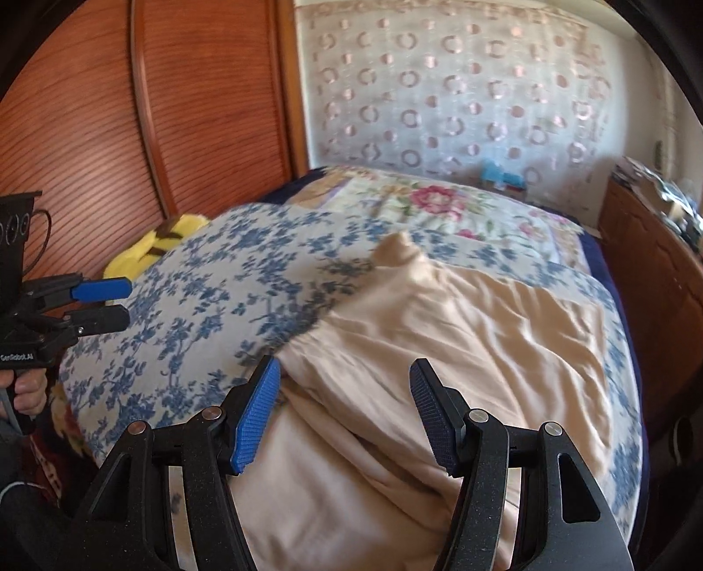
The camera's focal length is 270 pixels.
Depth-wise, of point (525, 149) and point (140, 190), the nearer is point (140, 190).
The 3D distance between point (300, 214) and point (140, 190) comes to 67.3 centimetres.
A string stretched from point (512, 316) to point (500, 152) would measure 187.7 centimetres.
When point (512, 316) and point (300, 214) are compared by camera distance, the farther is point (300, 214).
The direct distance between point (247, 191) and point (525, 149) works out to 179.3 centimetres.
Looking through the camera, point (522, 139) is about 134.2 centimetres away.
